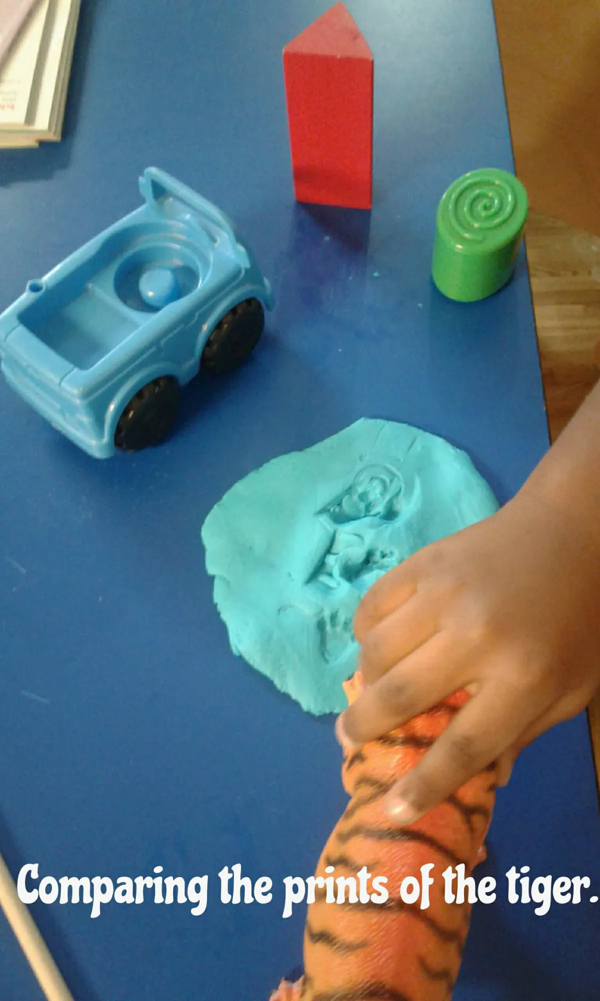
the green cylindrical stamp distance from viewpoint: 14 in.
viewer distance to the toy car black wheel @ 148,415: 13 in.
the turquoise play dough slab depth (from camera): 13 in.
